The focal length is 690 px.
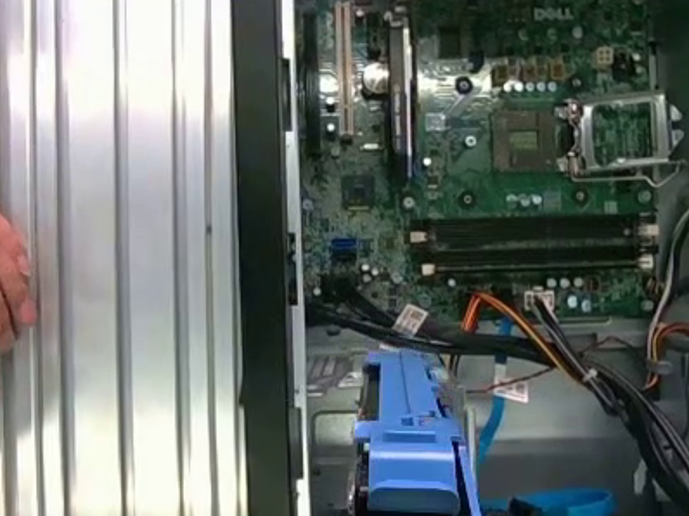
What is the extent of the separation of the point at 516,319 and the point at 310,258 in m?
0.136

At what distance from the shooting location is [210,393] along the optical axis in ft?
1.538

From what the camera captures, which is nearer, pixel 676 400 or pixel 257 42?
pixel 257 42

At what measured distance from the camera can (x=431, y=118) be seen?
45.3 centimetres

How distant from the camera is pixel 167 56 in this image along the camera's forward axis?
47.5cm

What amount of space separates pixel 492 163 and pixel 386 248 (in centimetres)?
8.9

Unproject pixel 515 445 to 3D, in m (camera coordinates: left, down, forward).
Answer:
(-0.117, 0.129, 0.465)

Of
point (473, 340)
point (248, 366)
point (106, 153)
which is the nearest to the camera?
point (248, 366)

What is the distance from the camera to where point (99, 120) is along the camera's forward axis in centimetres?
47.4

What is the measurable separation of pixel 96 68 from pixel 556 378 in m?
0.380

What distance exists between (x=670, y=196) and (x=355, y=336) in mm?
233

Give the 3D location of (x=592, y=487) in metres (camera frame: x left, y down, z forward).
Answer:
(-0.171, 0.158, 0.463)

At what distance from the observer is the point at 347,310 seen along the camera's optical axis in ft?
1.372

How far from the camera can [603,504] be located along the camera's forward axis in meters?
0.298

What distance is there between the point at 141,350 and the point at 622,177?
34.0 centimetres

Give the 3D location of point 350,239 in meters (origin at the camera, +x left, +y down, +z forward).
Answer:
(-0.004, -0.011, 0.445)

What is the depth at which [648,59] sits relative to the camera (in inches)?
17.74

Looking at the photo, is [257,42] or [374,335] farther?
[374,335]

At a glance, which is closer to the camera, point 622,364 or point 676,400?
point 676,400

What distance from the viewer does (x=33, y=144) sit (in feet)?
1.558

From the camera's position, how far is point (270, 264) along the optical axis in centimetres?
29.5

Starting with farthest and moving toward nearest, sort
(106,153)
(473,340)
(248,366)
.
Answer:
(106,153) > (473,340) > (248,366)

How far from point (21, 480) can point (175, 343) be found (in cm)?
14.2
